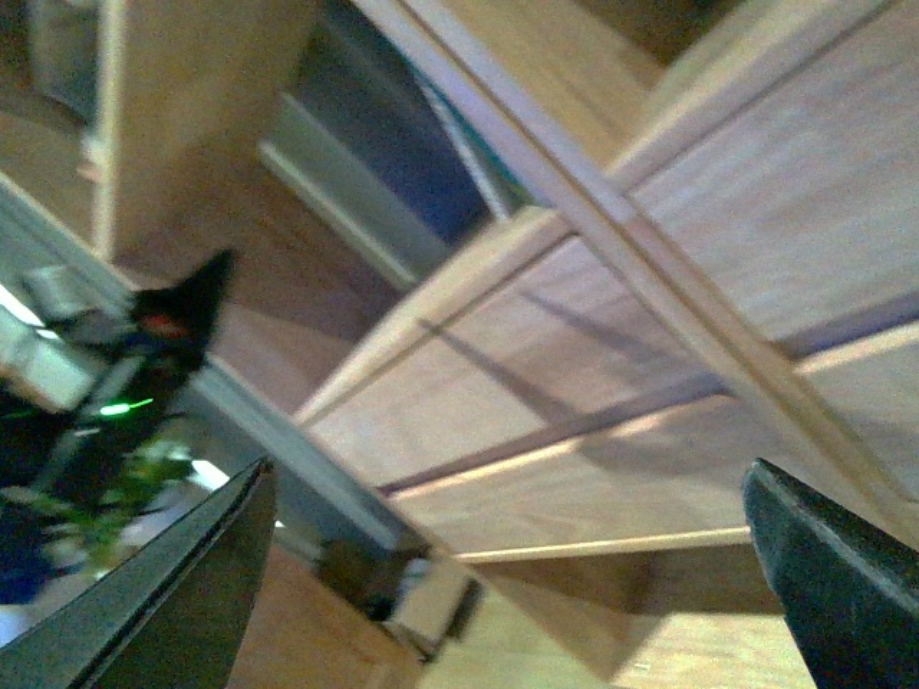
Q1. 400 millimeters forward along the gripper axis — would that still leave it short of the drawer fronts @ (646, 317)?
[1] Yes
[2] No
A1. 2

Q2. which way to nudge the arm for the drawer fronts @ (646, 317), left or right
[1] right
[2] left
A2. 1

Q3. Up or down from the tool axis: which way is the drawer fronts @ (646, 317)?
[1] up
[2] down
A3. 2

